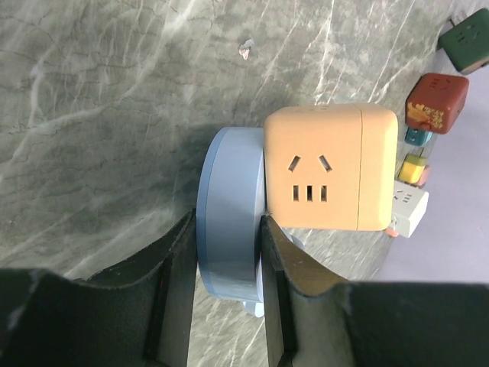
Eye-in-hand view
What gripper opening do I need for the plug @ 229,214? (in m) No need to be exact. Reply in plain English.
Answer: The plug @ 229,214 has a width of 0.03 m.
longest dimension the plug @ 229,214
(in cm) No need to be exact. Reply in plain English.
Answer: Measured along its longest side, the plug @ 229,214 is about 9 cm.
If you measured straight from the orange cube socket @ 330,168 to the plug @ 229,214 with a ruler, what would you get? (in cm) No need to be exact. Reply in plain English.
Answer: distance from the orange cube socket @ 330,168 to the plug @ 229,214 is roughly 5 cm
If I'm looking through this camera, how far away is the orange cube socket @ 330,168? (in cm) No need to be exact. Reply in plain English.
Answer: The estimated depth of the orange cube socket @ 330,168 from the camera is 13 cm.
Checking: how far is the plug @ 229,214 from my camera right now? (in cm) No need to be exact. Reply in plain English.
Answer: Along the camera's viewing axis, the plug @ 229,214 is 13 cm out.
